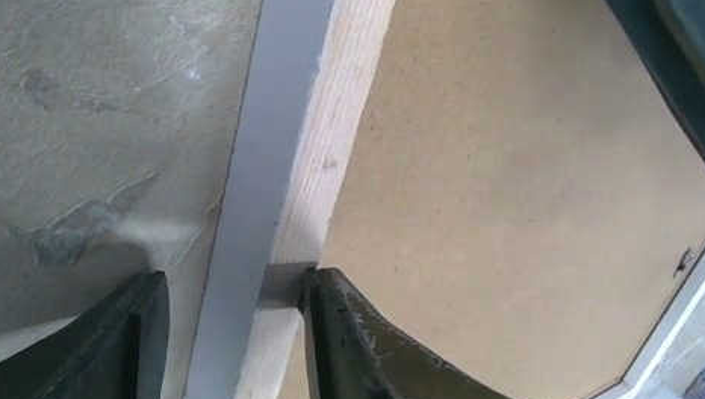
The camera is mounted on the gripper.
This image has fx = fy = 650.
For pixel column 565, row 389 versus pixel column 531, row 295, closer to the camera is pixel column 531, row 295.
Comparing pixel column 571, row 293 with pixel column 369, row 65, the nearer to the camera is pixel column 369, row 65.
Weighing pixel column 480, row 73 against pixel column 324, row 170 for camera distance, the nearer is pixel column 324, row 170.
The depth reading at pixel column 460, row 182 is 0.199 metres.
